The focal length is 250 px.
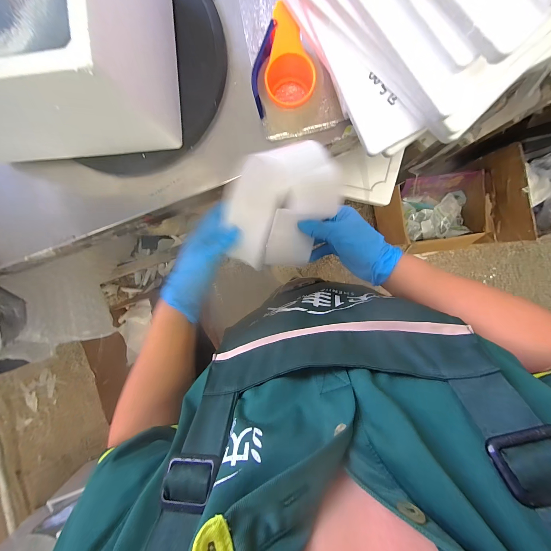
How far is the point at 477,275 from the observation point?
47.50 inches

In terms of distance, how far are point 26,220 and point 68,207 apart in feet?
0.319

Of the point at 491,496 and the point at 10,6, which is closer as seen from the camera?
the point at 491,496

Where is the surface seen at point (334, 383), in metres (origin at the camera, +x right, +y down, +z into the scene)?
(0.046, 0.084, 0.197)

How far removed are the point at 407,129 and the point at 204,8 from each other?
414 millimetres

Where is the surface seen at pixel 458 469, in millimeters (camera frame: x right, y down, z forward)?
(101, 107, 138)

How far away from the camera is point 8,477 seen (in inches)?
53.35

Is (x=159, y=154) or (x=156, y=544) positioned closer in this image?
(x=156, y=544)

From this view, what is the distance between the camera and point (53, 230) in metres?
0.525

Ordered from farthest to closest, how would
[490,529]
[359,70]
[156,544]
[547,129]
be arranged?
[547,129]
[359,70]
[156,544]
[490,529]

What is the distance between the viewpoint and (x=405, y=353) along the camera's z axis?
20.0cm

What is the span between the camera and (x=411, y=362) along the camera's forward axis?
19.4cm

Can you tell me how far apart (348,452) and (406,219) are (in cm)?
95.5

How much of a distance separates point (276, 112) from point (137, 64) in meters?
0.223

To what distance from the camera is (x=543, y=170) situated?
2.833ft

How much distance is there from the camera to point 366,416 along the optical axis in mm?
169

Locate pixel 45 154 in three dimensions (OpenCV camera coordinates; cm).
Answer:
(-43.9, -23.1, 48.2)

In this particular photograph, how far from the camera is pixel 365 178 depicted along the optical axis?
0.580 metres

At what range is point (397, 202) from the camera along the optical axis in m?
0.882

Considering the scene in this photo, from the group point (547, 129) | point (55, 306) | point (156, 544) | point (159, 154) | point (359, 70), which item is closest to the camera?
point (156, 544)

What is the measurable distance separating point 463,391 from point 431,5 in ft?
1.047

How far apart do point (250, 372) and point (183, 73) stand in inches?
20.38

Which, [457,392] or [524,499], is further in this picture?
[457,392]
